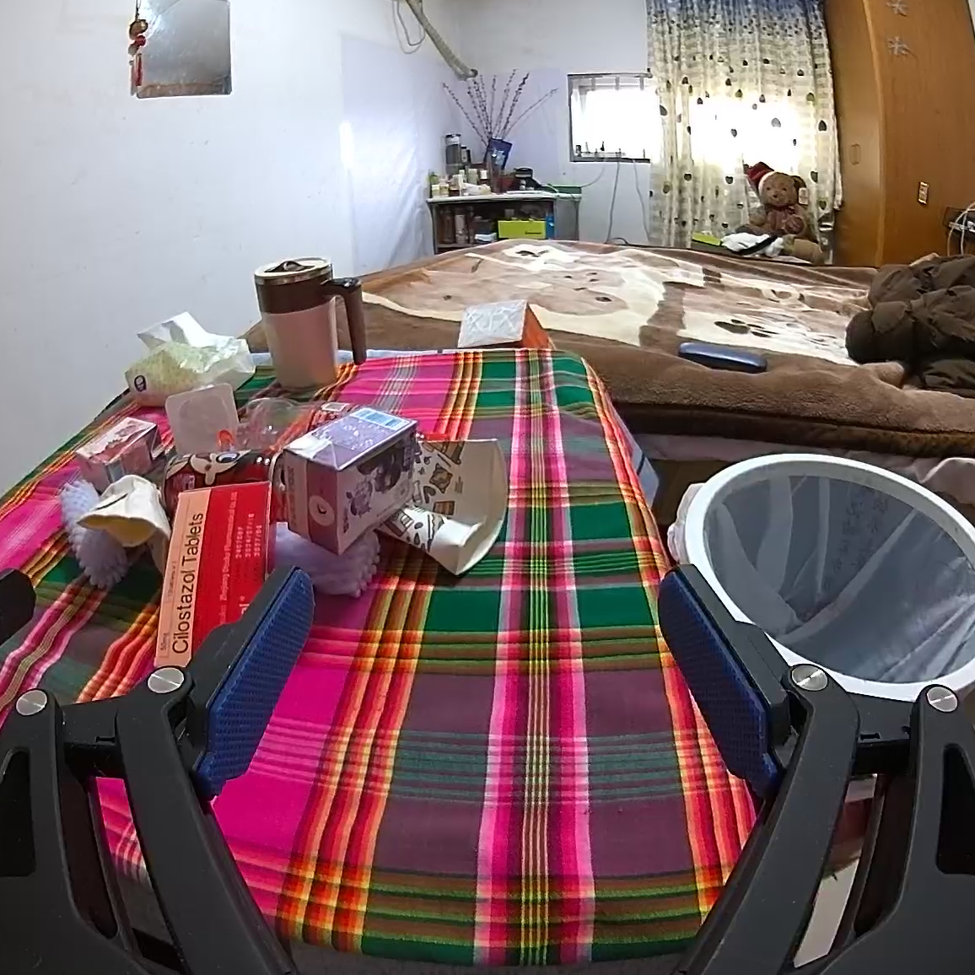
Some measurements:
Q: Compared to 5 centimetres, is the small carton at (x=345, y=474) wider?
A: Yes.
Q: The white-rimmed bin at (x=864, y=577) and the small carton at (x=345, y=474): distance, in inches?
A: approx 16.1 inches
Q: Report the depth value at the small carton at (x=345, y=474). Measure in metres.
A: Estimated at 0.231 metres.
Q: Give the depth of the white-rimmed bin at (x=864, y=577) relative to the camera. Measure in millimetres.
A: 335 millimetres from the camera.
